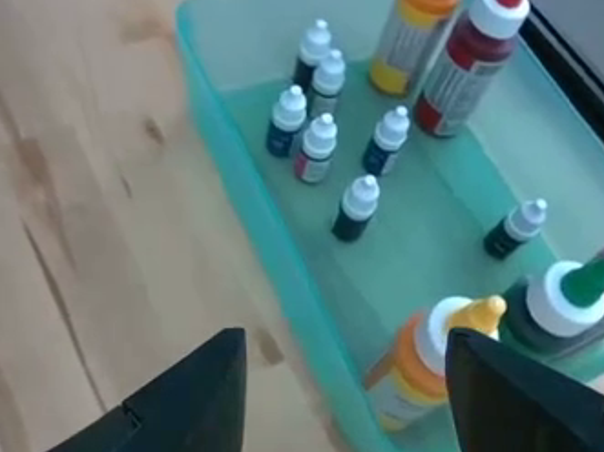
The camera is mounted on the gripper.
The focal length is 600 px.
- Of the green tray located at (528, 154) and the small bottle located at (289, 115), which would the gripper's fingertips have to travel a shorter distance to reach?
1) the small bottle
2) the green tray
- 1
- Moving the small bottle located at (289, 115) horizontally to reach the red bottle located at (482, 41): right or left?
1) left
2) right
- 2
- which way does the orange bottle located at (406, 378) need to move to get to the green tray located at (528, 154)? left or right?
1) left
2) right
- 2
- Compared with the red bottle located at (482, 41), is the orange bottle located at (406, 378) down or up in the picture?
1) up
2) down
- 2
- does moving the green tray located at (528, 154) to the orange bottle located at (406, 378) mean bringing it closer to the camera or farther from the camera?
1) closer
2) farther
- 1
